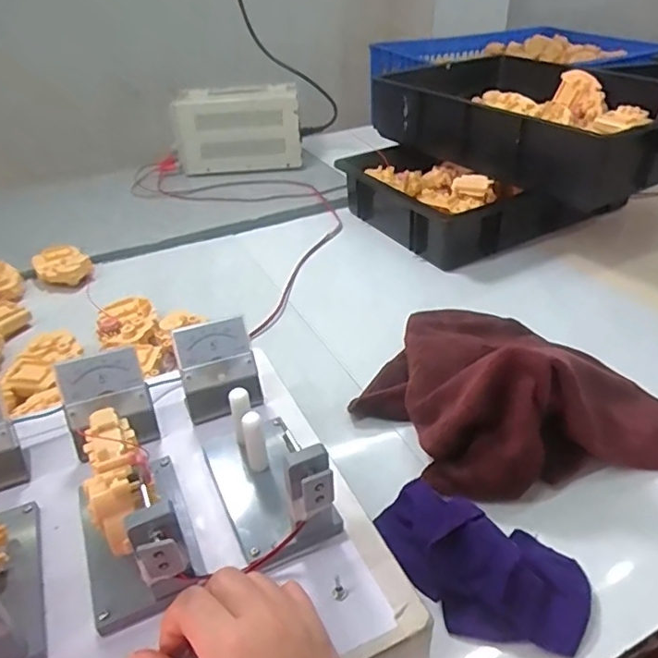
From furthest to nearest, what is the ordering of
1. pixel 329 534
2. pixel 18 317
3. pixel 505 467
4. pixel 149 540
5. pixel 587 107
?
pixel 587 107 > pixel 18 317 > pixel 505 467 > pixel 329 534 > pixel 149 540

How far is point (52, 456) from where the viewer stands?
45.7 centimetres

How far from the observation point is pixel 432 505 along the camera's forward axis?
0.42m

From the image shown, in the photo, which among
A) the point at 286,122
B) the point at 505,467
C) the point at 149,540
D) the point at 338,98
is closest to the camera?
the point at 149,540

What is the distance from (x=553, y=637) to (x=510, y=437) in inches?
5.74

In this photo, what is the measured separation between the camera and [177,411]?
19.30 inches

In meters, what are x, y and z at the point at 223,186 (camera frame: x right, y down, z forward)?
(-0.201, -0.272, 1.064)

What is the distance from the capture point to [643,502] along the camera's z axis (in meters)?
0.47

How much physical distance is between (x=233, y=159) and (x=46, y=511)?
83.6cm

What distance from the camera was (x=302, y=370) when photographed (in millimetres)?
640

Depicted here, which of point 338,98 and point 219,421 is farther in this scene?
point 338,98

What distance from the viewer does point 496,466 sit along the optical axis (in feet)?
1.51

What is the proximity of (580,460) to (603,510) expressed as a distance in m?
0.05

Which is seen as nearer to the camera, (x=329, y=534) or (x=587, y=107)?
(x=329, y=534)

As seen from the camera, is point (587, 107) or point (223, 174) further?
point (223, 174)

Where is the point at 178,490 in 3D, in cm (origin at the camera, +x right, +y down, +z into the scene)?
(-11.3, 12.1, 41.7)

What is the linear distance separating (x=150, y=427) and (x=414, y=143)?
0.70 m

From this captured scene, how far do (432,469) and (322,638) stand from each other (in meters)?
0.21

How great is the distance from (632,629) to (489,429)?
0.17m

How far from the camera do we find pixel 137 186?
106.1 centimetres

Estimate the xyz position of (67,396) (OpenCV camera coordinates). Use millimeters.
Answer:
(-205, 53, 439)

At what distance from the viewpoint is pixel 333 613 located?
34.3 centimetres

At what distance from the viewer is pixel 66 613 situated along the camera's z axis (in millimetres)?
352
